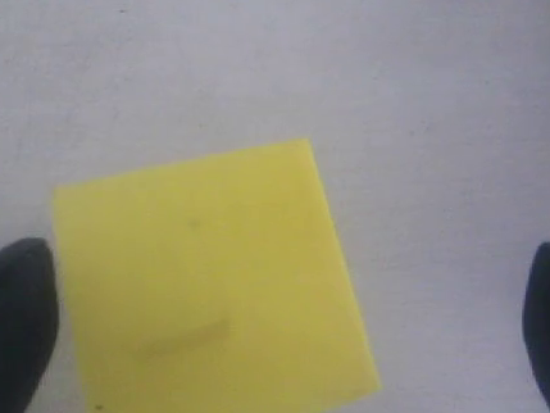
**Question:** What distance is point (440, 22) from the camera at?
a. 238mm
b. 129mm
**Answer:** a

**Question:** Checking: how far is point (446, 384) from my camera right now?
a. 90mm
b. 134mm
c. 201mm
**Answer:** c

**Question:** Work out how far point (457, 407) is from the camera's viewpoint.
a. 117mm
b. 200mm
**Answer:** b

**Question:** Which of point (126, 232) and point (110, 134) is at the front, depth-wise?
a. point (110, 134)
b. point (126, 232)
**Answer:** b

